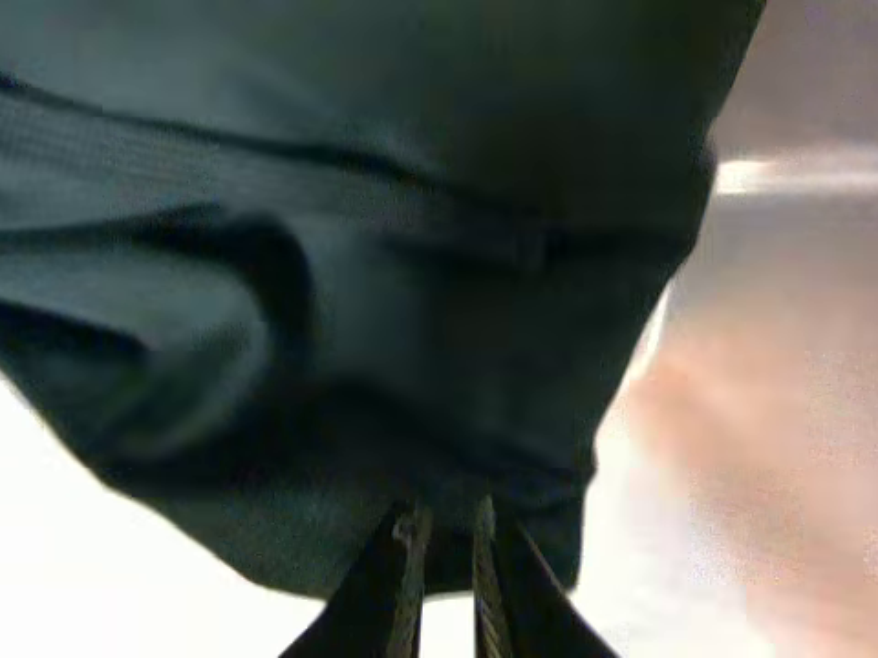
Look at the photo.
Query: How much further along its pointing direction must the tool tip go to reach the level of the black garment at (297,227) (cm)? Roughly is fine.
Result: The black garment at (297,227) is 11 cm ahead.
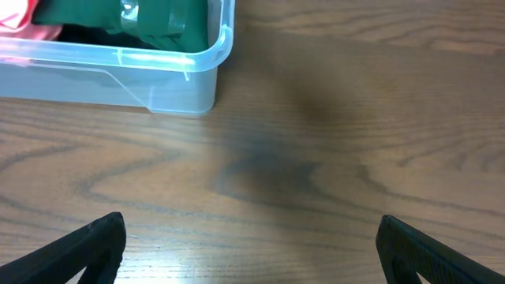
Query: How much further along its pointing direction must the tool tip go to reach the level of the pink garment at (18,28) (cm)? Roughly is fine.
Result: The pink garment is 12 cm ahead.
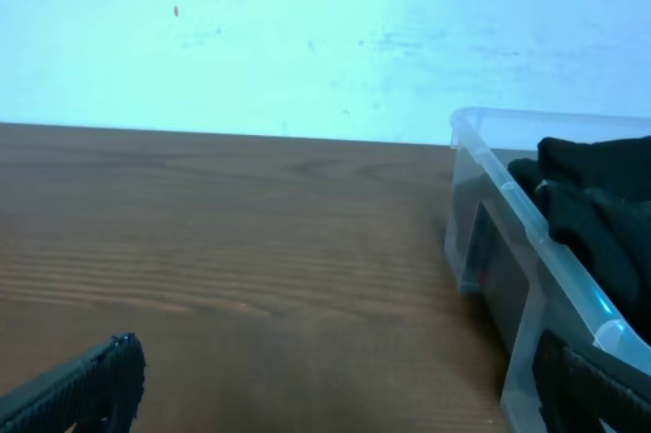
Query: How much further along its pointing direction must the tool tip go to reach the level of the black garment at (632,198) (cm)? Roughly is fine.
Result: The black garment is 14 cm ahead.
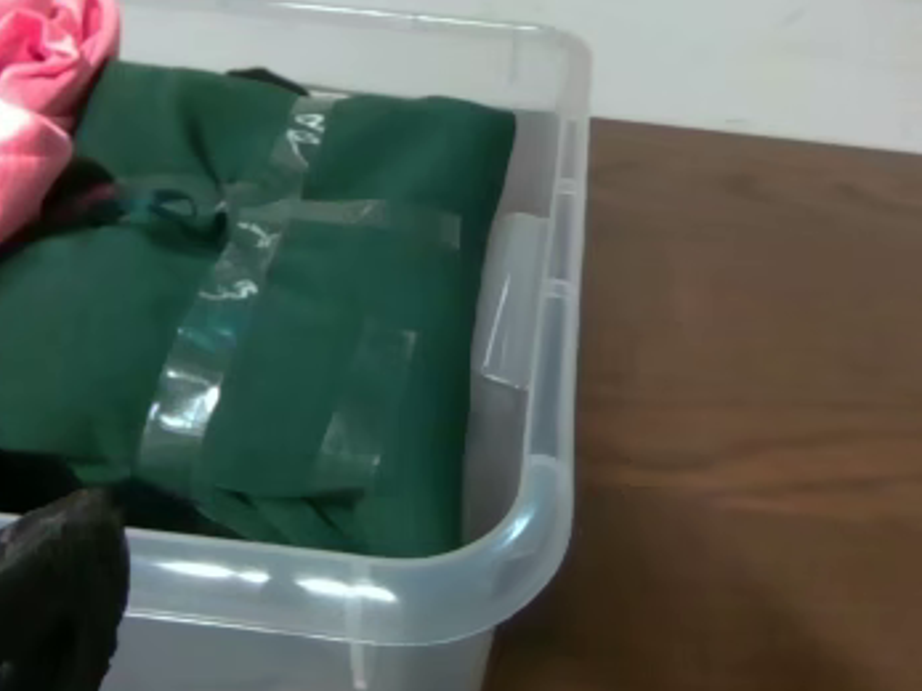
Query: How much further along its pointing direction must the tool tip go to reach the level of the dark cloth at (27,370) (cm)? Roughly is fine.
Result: The dark cloth at (27,370) is 7 cm ahead.
